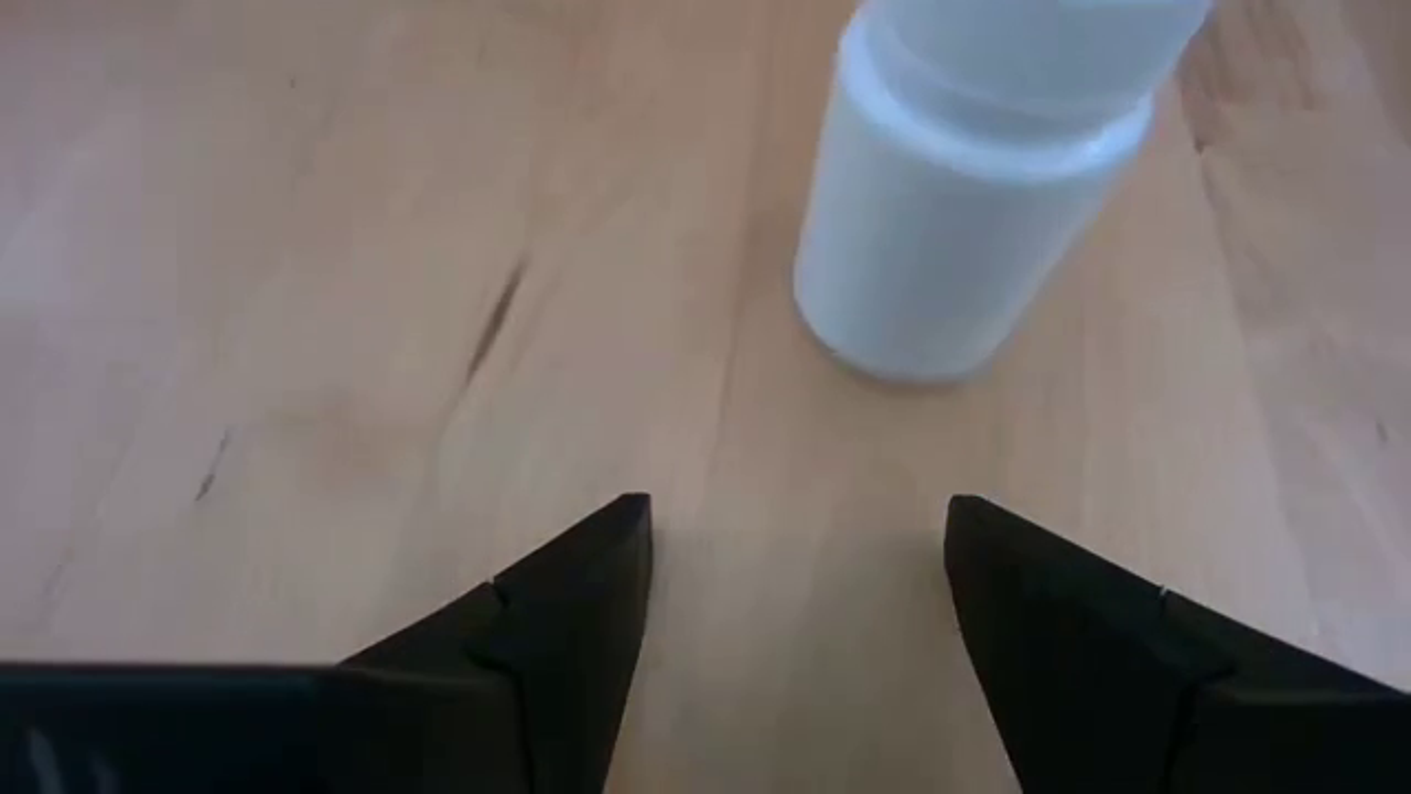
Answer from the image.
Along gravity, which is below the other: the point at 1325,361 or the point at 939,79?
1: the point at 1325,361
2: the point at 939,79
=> 1: the point at 1325,361
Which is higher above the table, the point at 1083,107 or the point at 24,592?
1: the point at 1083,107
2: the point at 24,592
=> 1: the point at 1083,107
